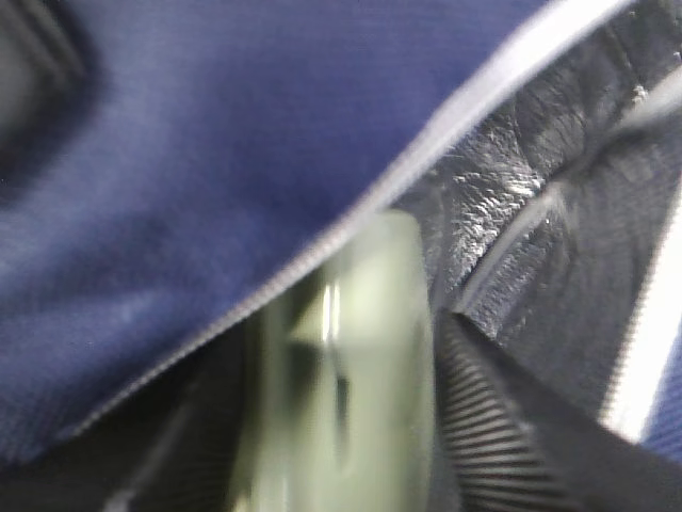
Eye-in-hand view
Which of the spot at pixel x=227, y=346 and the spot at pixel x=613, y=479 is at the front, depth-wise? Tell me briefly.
The spot at pixel x=613, y=479 is closest.

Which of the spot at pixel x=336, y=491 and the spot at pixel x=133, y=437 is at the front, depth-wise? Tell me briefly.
The spot at pixel x=133, y=437 is closest.

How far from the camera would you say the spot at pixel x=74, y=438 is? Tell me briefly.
Roughly 2.8 in.

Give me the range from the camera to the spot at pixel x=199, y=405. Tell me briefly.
Roughly 3.3 in.

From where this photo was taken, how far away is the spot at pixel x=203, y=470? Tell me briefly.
I'd estimate 3.4 in.

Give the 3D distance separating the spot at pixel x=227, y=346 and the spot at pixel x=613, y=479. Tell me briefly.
Estimated: 2.7 in.

